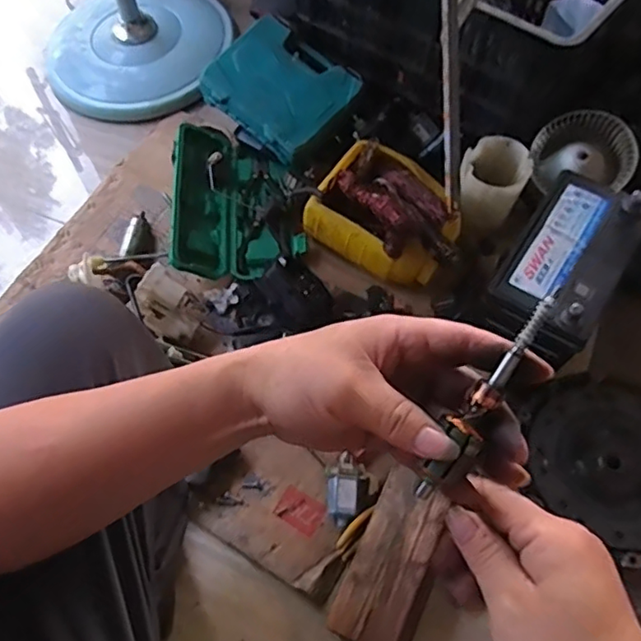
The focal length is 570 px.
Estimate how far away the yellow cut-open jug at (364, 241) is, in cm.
87.9
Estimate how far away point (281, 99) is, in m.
0.992
